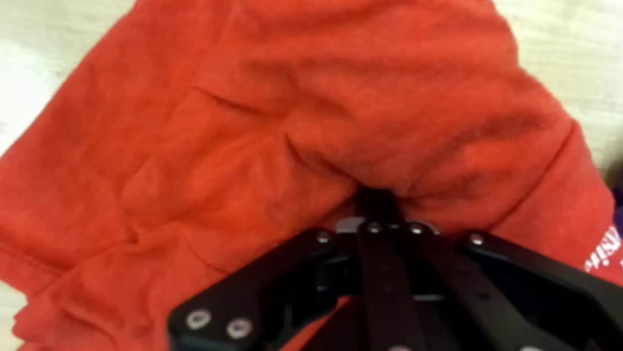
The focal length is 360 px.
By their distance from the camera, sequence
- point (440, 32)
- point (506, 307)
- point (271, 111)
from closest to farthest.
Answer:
point (506, 307), point (440, 32), point (271, 111)

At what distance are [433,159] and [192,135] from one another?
0.337ft

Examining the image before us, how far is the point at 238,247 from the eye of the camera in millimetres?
155

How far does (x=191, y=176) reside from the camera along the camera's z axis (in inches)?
6.33

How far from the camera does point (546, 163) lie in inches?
5.33

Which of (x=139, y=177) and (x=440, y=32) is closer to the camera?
(x=440, y=32)

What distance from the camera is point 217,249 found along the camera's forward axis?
15.6 centimetres

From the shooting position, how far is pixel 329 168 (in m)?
0.151

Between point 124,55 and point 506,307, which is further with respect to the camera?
point 124,55

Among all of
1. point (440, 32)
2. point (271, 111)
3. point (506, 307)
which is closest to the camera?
point (506, 307)

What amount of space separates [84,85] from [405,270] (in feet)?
0.531

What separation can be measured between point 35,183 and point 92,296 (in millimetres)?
61

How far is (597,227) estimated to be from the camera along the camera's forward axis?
13.7 centimetres

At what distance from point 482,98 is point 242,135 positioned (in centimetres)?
9.8

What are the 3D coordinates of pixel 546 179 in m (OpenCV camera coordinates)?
(0.089, 0.002, 0.136)

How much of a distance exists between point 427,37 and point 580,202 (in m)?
0.086

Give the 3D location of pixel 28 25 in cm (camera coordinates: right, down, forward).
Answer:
(-13.4, -7.1, 16.8)

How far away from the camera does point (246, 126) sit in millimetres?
159

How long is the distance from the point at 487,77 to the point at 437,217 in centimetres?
5.6

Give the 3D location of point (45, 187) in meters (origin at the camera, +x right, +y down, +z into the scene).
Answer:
(-0.129, 0.006, 0.173)

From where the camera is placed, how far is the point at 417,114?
134 mm

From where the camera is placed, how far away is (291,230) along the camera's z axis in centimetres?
15.4

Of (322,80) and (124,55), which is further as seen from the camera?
(124,55)
